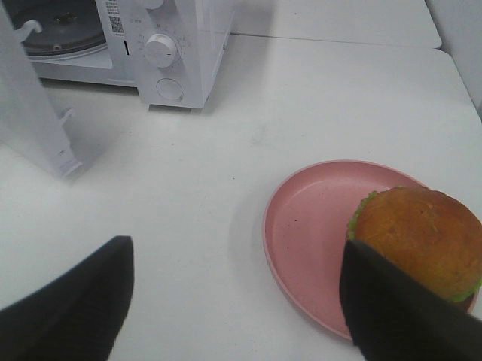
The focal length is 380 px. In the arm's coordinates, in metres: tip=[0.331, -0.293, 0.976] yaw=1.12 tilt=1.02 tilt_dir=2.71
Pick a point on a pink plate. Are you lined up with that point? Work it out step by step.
Pink plate: at (308, 226)
Spot straight below the gripper: below the picture
Error right in the picture: about 0.072 m
Error up in the picture: about 0.141 m
Picture right, in the arm's axes = (cos(yaw), sin(yaw)) = (cos(1.12), sin(1.12)) = (0.436, 0.900)
Picture up, in the arm's axes = (-sin(yaw), cos(yaw)) = (-0.900, 0.436)
Move = error right * picture right + error up * picture up = 0.072 * (0.436, 0.900) + 0.141 * (-0.900, 0.436) = (-0.096, 0.126) m
New position = tip + move = (0.331, -0.293) + (-0.096, 0.126) = (0.235, -0.167) m
Distance to move = sqrt((-0.096)^2 + 0.126^2) = 0.158 m
Lined up (within 0.02 m)? 0.158 >= 0.02, so no
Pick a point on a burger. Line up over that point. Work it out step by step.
Burger: at (422, 241)
Spot straight below the gripper: below the picture
Error right in the picture: about 0.134 m
Error up in the picture: about 0.076 m
Picture right, in the arm's axes = (cos(yaw), sin(yaw)) = (cos(1.12), sin(1.12)) = (0.436, 0.900)
Picture up, in the arm's axes = (-sin(yaw), cos(yaw)) = (-0.900, 0.436)
Move = error right * picture right + error up * picture up = 0.134 * (0.436, 0.900) + 0.076 * (-0.900, 0.436) = (-0.010, 0.154) m
New position = tip + move = (0.331, -0.293) + (-0.010, 0.154) = (0.321, -0.139) m
Distance to move = sqrt((-0.010)^2 + 0.154^2) = 0.154 m
Lined up already (within 0.02 m)? 0.154 >= 0.02, so no
